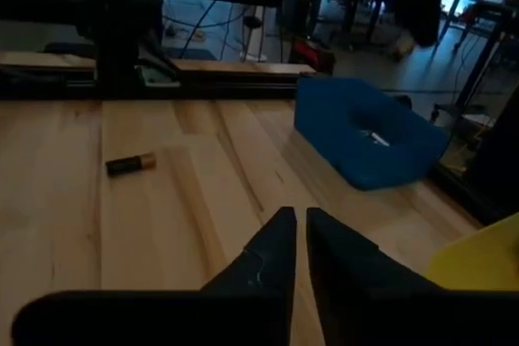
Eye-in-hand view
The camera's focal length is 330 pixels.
Which side of centre, left or right, is the only one the blue bin at (369,110) is present in?
Answer:
right
Suppose you stand behind the camera facing the same way. Which shoulder, left or right, is the blue bin at (369,110) farther from?
Answer:
left
